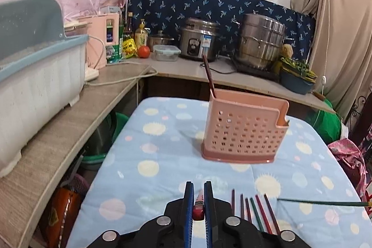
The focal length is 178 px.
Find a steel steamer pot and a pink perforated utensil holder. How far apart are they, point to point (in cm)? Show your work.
Steel steamer pot: pixel (261, 40), depth ≈ 81.8 cm
Pink perforated utensil holder: pixel (242, 133), depth ≈ 35.6 cm
Offset in the image plane ≈ 59.4 cm
Depth offset = 81.8 − 35.6 = 46.2 cm
Total distance = √(offset in the image plane² + depth offset²) = √(59.4² + 46.2²) = 75.3 cm
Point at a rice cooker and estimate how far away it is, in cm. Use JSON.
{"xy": [198, 40], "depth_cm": 90.3}
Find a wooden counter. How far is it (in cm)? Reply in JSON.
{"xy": [54, 138], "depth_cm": 27.6}
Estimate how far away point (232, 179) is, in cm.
36.0
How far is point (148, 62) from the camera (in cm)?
85.2
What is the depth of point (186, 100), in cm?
62.3
